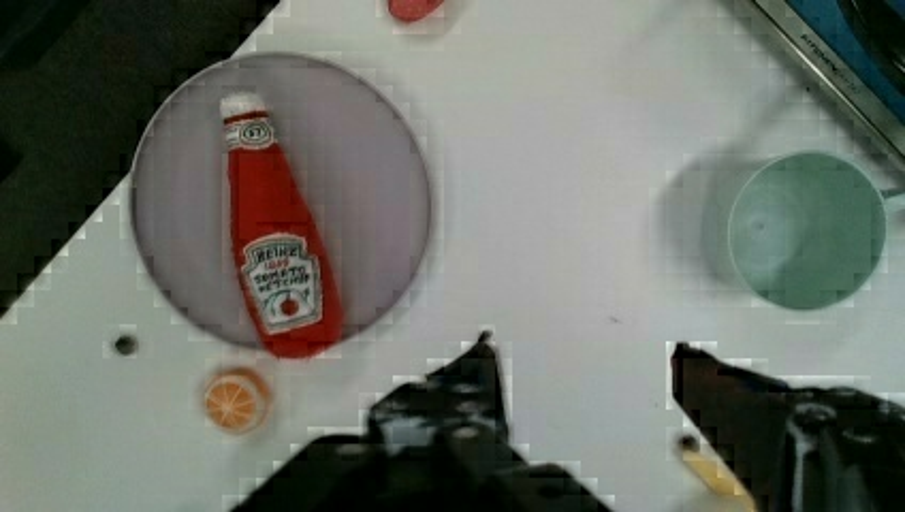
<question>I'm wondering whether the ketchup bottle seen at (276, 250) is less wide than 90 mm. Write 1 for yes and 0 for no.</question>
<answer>1</answer>
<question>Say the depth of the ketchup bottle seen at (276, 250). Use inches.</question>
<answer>~20.1 in</answer>
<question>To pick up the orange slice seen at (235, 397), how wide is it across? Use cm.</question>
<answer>~5.2 cm</answer>
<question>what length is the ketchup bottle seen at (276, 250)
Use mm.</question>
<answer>~222 mm</answer>
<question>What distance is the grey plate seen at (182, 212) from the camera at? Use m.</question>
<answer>~0.553 m</answer>
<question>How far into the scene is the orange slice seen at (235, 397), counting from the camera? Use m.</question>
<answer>~0.555 m</answer>
